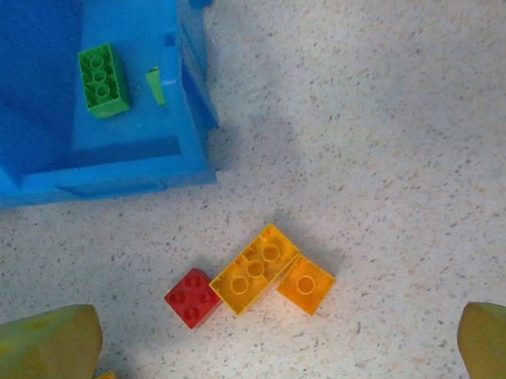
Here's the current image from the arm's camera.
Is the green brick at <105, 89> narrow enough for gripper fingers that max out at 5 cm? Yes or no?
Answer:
yes
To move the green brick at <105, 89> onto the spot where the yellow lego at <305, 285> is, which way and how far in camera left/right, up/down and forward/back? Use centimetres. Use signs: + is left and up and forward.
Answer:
(-17, -16, -7)
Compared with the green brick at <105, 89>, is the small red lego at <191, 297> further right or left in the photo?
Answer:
right
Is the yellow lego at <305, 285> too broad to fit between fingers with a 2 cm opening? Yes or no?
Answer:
yes
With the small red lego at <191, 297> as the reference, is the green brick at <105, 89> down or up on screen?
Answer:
up
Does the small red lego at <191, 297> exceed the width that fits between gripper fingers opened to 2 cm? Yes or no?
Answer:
yes
